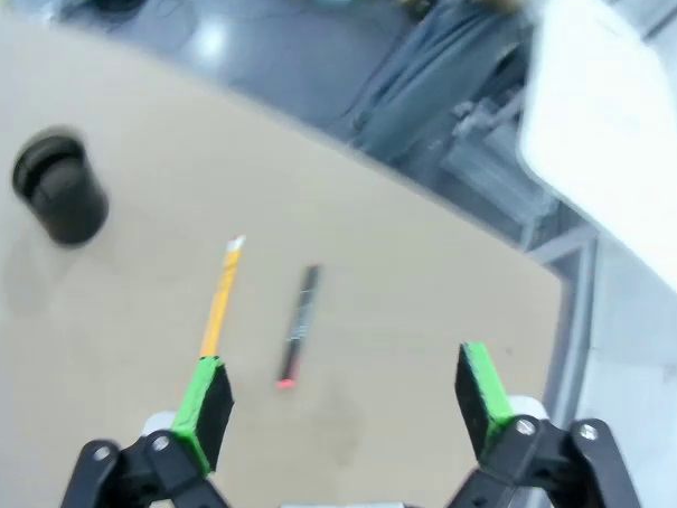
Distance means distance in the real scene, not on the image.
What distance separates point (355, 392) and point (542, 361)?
0.262 m

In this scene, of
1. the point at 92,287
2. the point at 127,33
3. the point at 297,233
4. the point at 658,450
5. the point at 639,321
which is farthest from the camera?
the point at 127,33

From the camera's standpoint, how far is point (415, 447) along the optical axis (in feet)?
1.309

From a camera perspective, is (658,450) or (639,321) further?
(639,321)

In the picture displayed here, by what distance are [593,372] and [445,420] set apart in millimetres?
1464

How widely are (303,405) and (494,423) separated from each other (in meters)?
0.320

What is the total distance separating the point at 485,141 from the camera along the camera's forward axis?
1710 millimetres

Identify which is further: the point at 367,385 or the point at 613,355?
the point at 613,355

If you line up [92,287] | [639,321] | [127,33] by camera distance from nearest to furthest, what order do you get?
[92,287]
[639,321]
[127,33]

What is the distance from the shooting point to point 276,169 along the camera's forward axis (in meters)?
0.466

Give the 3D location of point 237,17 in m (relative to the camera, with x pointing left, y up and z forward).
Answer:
(0.487, 1.157, 1.707)

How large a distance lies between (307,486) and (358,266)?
0.242 meters

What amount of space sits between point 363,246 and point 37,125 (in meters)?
0.445

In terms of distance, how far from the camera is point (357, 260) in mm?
455

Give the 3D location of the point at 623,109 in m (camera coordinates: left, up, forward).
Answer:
(-0.718, 0.371, 0.799)

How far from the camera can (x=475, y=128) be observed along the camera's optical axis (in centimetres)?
172.1

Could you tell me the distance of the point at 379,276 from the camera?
45.5 cm

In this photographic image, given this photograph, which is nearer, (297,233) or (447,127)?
(297,233)

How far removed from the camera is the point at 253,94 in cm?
155.8

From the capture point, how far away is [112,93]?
1.447ft

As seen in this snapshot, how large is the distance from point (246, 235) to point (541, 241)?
166.5cm

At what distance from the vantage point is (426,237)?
0.490 metres

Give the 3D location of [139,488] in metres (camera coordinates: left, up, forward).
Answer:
(0.050, -0.058, 0.081)
